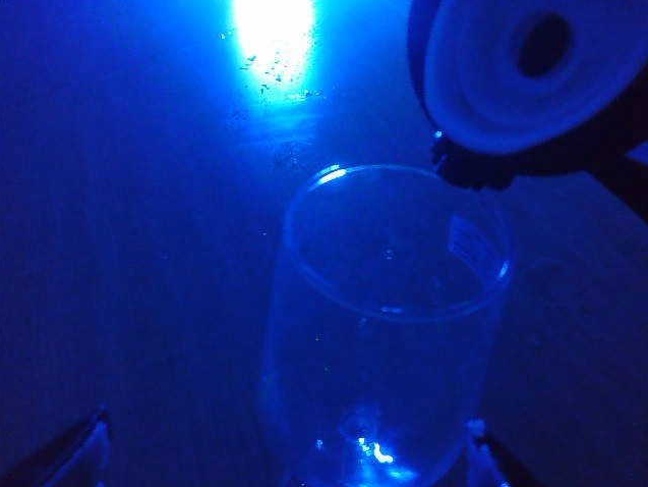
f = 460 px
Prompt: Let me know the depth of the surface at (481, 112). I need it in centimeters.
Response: Estimated at 9.2 cm.

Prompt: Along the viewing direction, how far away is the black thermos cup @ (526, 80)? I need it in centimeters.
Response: 8.7 cm, roughly.

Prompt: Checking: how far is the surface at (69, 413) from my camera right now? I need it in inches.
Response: About 11.9 in.

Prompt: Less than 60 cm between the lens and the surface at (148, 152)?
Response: yes

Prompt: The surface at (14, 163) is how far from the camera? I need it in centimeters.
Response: Its depth is about 47.7 cm.

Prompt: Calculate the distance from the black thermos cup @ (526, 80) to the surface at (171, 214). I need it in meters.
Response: Looks like 0.392 m.

